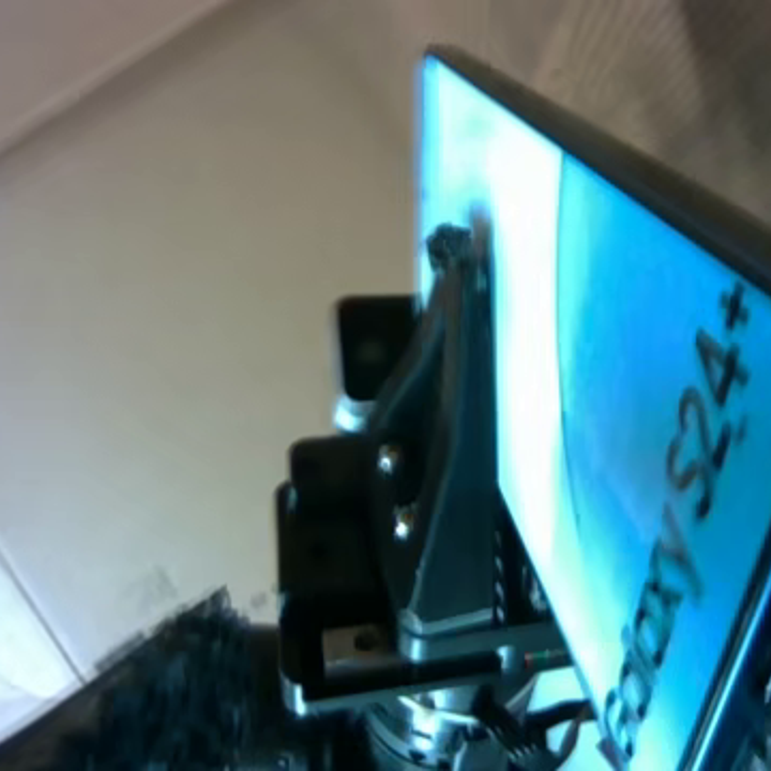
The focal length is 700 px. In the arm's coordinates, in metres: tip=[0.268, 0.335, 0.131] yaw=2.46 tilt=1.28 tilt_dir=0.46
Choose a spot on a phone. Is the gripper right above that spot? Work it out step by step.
Phone: at (701, 363)
Where the gripper would land: (593, 555)
Error right in the picture: about -0.015 m (measured in the arm's xy plane; from this camera angle, the point appears right of the landing spot)
Error up in the picture: about 0.031 m
Picture right, in the arm's axes = (cos(yaw), sin(yaw)) = (cos(2.46), sin(2.46)) = (-0.777, 0.630)
Picture up, in the arm's axes = (-sin(yaw), cos(yaw)) = (-0.630, -0.777)
Move = error right * picture right + error up * picture up = -0.015 * (-0.777, 0.630) + 0.031 * (-0.630, -0.777) = (-0.008, -0.034) m
Goal = tip + move = (0.268, 0.335) + (-0.008, -0.034) = (0.260, 0.301) m
Length of the move = sqrt((-0.008)^2 + (-0.034)^2) = 0.035 m
Lined up (within 0.02 m)? 0.035 >= 0.02, so no
